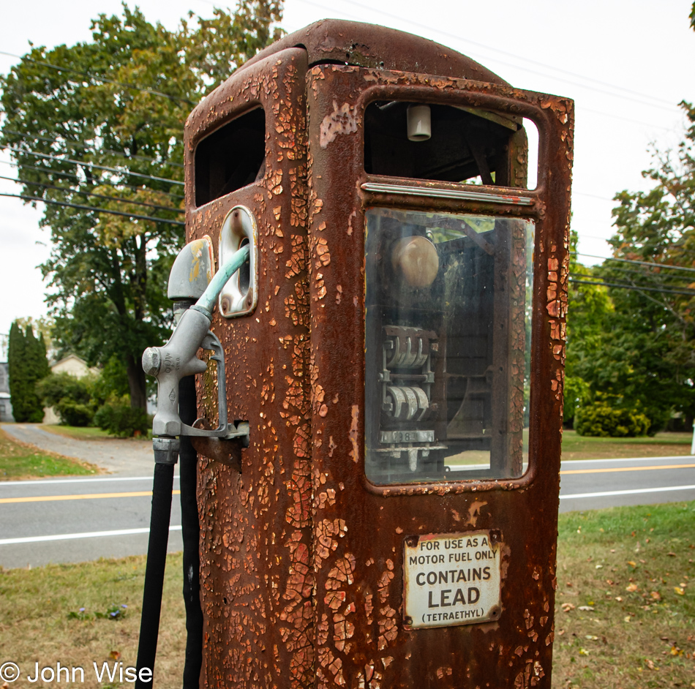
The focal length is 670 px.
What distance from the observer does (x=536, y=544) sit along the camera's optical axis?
1.83 metres

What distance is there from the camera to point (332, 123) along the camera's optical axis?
5.47 ft

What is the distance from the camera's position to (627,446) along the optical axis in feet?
66.2

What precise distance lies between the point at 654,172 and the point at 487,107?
20737mm

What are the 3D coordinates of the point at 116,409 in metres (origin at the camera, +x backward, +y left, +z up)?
(-20.53, 7.07, -2.01)

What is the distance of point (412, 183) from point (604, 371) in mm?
22096

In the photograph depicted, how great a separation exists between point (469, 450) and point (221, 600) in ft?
2.81

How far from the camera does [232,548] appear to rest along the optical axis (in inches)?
75.2

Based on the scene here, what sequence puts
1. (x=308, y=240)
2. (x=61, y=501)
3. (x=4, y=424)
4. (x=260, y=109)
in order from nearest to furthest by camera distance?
(x=308, y=240) → (x=260, y=109) → (x=61, y=501) → (x=4, y=424)

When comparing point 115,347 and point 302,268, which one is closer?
point 302,268

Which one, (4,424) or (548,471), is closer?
(548,471)

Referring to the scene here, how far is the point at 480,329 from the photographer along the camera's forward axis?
189 centimetres

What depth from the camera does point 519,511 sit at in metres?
1.80

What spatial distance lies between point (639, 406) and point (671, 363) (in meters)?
2.67

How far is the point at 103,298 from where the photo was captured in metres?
19.7

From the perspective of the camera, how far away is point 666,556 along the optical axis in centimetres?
608

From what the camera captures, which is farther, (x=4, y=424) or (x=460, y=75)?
(x=4, y=424)

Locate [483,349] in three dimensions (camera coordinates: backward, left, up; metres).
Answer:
(-1.89, -0.38, -0.02)

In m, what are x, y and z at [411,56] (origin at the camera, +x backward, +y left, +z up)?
(-1.83, -0.18, 0.79)

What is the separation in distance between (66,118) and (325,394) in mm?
19768

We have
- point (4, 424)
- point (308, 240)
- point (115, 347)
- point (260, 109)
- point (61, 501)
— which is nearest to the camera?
point (308, 240)

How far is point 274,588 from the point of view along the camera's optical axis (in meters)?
1.74

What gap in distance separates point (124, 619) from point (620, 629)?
3206 mm
